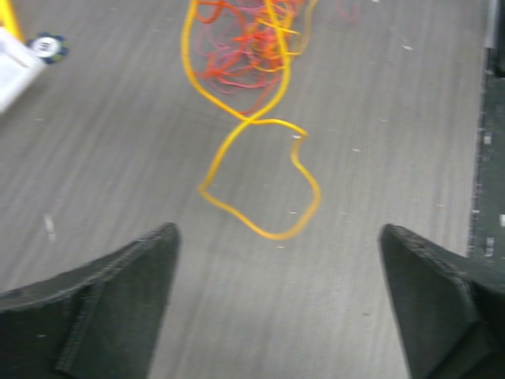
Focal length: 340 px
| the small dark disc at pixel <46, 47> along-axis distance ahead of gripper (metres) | 0.264 |
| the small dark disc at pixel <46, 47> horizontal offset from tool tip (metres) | left by 0.255 |
